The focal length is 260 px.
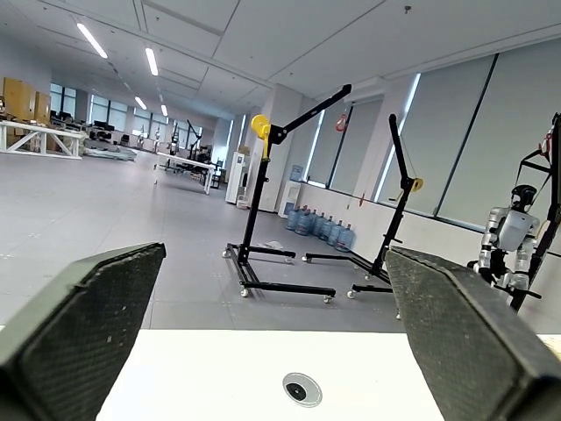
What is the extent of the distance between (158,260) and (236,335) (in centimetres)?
40.7

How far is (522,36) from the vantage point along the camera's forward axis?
7.627 ft

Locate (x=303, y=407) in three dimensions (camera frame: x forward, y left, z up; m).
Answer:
(0.357, -0.031, -0.237)

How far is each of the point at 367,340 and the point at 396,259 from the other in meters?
0.54

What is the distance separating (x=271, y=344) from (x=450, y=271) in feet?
1.46

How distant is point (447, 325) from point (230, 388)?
0.36 meters

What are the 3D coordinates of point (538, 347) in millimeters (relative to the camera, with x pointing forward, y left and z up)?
(50, -49, -22)

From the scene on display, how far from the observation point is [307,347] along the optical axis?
48.1 centimetres

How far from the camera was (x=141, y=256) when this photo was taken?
8.3cm

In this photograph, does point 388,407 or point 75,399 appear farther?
point 388,407

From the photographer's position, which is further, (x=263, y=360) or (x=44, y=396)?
(x=263, y=360)

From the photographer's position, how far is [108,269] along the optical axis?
2.69 inches

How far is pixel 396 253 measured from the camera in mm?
89

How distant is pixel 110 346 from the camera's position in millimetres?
71

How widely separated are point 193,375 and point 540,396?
39.3 centimetres

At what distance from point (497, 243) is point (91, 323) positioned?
2.23 m

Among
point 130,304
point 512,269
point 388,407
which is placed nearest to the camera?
point 130,304

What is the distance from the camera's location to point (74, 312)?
59 mm

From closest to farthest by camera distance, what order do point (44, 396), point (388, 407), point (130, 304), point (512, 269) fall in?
1. point (44, 396)
2. point (130, 304)
3. point (388, 407)
4. point (512, 269)

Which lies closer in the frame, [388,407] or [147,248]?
[147,248]

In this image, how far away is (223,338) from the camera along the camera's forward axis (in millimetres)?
450

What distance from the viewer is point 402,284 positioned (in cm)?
8.6

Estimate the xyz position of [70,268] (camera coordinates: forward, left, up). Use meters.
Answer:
(0.068, 0.054, -0.010)
